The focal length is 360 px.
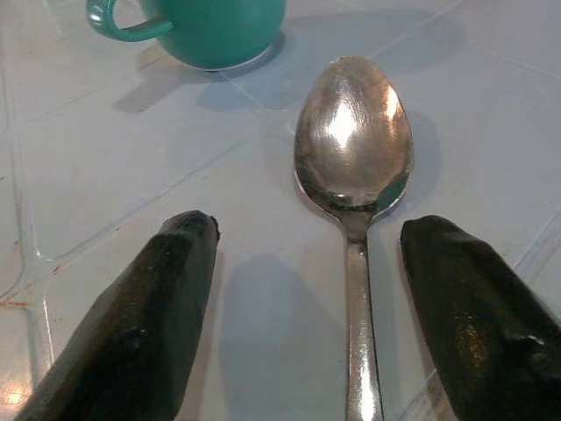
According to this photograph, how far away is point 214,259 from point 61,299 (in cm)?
5.6

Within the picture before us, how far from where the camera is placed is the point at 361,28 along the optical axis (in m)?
0.204

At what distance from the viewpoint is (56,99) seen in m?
0.199

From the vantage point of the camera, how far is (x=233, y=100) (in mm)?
178

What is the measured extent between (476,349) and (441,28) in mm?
185

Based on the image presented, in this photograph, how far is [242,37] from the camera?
0.592 ft

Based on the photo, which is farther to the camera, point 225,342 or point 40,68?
point 40,68

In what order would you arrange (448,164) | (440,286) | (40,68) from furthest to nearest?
(40,68)
(448,164)
(440,286)

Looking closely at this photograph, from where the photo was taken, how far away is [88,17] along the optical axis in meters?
0.152

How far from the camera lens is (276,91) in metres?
0.178

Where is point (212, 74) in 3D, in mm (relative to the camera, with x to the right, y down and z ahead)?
(-37, -71, 196)

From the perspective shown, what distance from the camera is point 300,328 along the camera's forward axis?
9.9 cm

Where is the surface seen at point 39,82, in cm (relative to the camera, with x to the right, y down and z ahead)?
(-14.2, -7.2, 21.1)

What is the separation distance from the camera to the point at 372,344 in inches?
3.51

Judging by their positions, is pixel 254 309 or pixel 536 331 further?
pixel 254 309

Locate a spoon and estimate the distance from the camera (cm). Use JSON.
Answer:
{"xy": [352, 158], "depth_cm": 11.9}

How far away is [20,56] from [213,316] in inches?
9.46

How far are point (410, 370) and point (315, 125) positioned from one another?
82 mm
